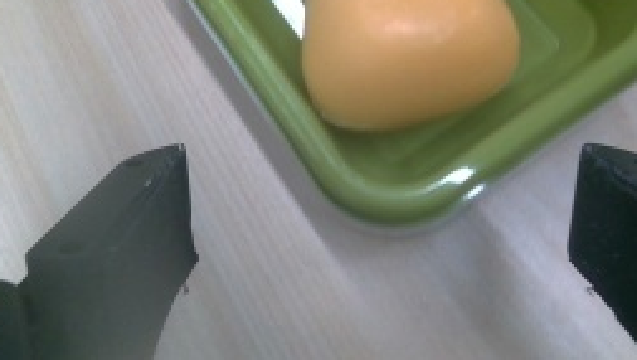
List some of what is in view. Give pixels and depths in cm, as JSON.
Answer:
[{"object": "orange soap bar", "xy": [394, 6], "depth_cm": 11.6}]

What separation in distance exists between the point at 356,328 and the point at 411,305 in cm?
1.6

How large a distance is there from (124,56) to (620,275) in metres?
0.149

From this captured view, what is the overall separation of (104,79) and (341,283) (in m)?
0.096

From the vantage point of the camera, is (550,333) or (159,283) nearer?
(159,283)

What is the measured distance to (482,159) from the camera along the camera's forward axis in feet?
0.379

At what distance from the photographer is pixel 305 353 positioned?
14.8 cm

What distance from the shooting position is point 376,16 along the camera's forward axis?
4.56 inches

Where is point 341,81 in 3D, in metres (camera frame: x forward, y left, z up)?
(0.120, -0.005, 0.022)

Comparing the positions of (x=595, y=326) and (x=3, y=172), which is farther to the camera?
(x=3, y=172)

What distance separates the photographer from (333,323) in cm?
14.8

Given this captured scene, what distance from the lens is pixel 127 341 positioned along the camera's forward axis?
74 mm

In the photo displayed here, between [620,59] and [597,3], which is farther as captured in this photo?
[597,3]

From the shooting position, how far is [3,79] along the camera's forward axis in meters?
0.176

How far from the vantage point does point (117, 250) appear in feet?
0.229

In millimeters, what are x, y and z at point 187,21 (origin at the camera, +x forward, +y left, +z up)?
(171, 41, 50)

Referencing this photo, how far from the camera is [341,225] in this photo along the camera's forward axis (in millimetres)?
153

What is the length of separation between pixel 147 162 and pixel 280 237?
0.069 metres
